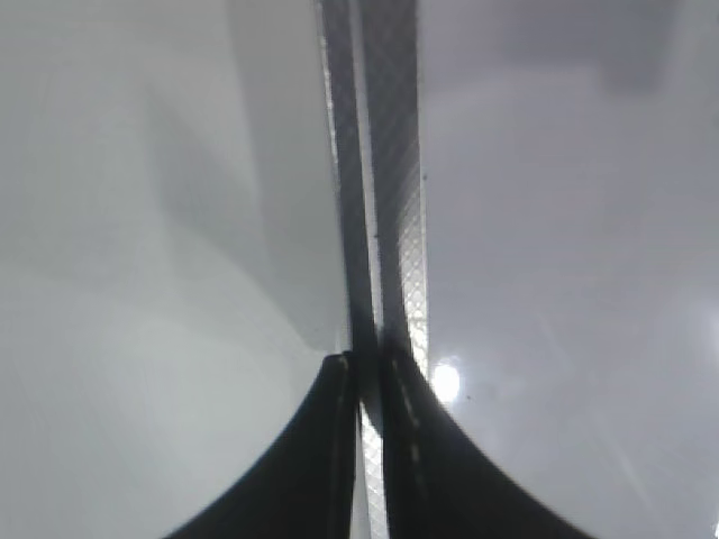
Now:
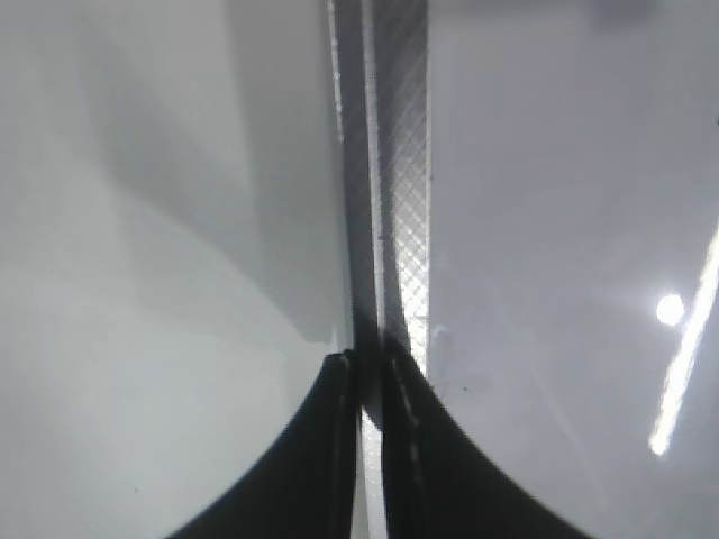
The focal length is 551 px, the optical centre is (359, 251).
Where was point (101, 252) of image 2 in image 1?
[206, 312]
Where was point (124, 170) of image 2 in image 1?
[230, 240]
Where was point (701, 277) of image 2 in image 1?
out of view
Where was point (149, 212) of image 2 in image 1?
[250, 277]
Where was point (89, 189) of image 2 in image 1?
[200, 257]
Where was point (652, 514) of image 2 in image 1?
out of view
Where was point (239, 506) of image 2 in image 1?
on the gripper
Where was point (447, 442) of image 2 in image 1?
on the gripper
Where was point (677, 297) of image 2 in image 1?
out of view
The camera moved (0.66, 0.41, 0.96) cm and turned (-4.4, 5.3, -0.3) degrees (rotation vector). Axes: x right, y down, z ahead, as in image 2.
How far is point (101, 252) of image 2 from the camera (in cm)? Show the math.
Match in image 1: (206, 312)
Lens distortion: small
Corrected for the turn = (206, 312) rotated by (4.4, -5.3, 0.3) degrees = (150, 270)
Parallax in x = 150 - 101 = 49 px
Pixels from centre = 150 - 359 = -209 px
Depth = (focal length * move right - pixels from centre * move ahead) / parallax = (551 * 0.66 - (-209) * 0.96) / 49 = (363.66 - (-200.64)) / 49 = 564.3 / 49 = 11.5 cm
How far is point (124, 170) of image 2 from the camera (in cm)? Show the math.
Match in image 1: (230, 240)
Lens distortion: small
Corrected for the turn = (230, 240) rotated by (4.4, -5.3, 0.3) degrees = (174, 196)
Parallax in x = 174 - 124 = 50 px
Pixels from centre = 174 - 359 = -185 px
Depth = (focal length * move right - pixels from centre * move ahead) / parallax = (551 * 0.66 - (-185) * 0.96) / 50 = (363.66 - (-177.6)) / 50 = 541.26 / 50 = 10.8 cm
